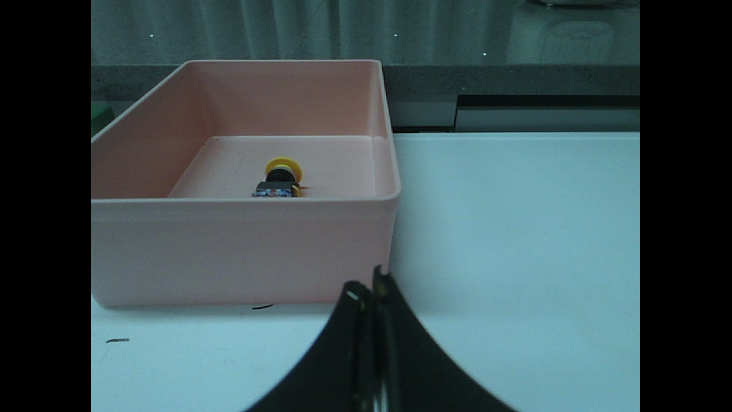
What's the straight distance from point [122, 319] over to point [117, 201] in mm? 105 mm.
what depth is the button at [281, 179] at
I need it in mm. 423 mm.
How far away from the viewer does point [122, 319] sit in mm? 315 mm.
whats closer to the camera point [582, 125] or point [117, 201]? Point [117, 201].
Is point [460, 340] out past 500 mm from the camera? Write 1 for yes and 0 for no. 0
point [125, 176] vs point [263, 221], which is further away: Point [125, 176].
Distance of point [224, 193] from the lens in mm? 456 mm.
